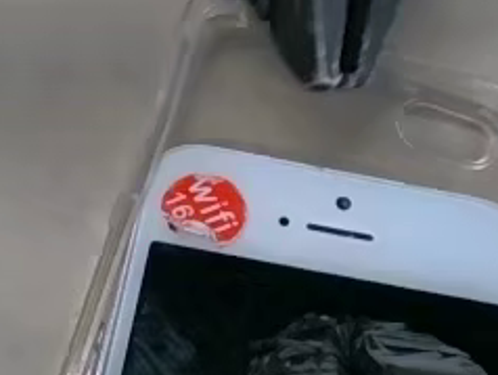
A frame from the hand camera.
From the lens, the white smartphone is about 4 inches away.
